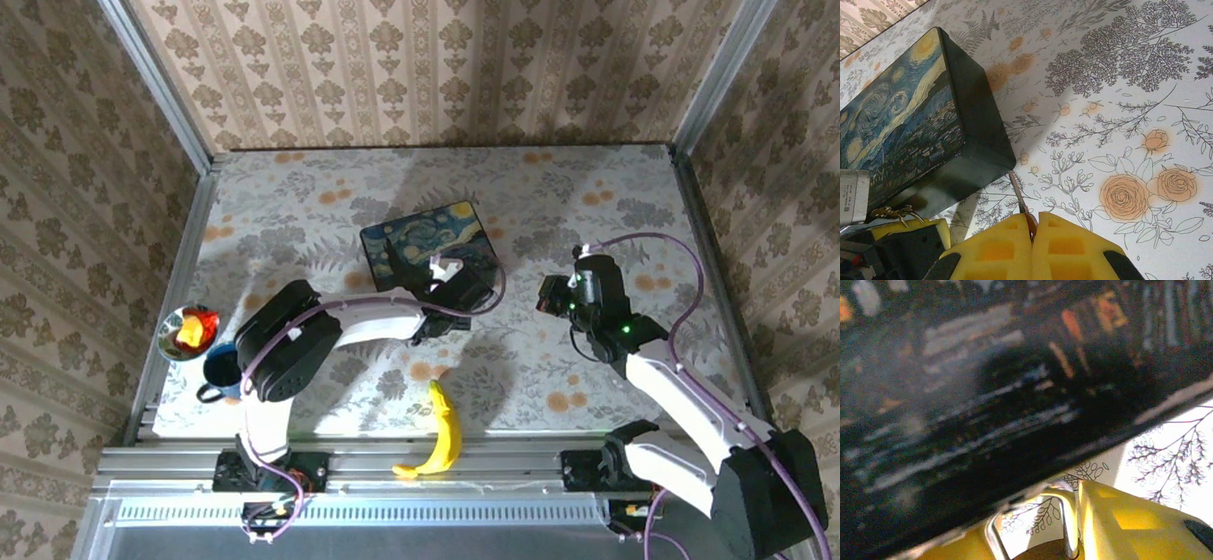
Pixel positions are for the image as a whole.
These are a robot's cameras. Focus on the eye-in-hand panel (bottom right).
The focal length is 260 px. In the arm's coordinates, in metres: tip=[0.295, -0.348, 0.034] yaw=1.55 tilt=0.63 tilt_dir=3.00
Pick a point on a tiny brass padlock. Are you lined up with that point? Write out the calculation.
Tiny brass padlock: at (1068, 523)
Going straight down, the gripper lands at: (1038, 488)
Offset right in the picture: about 0.012 m
Offset up in the picture: about -0.014 m
Picture right, in the arm's axes = (cos(yaw), sin(yaw)) = (cos(1.55), sin(1.55)) = (0.021, 1.000)
Picture up, in the arm's axes = (-sin(yaw), cos(yaw)) = (-1.000, 0.021)
Move = offset right * picture right + offset up * picture up = 0.012 * (0.021, 1.000) + (-0.014) * (-1.000, 0.021) = (0.014, 0.012) m
Target = tip + move = (0.295, -0.348) + (0.014, 0.012) = (0.309, -0.336) m
Distance to move = sqrt(0.014^2 + 0.012^2) = 0.018 m
Lined up (within 0.02 m)? 0.018 < 0.02, so yes
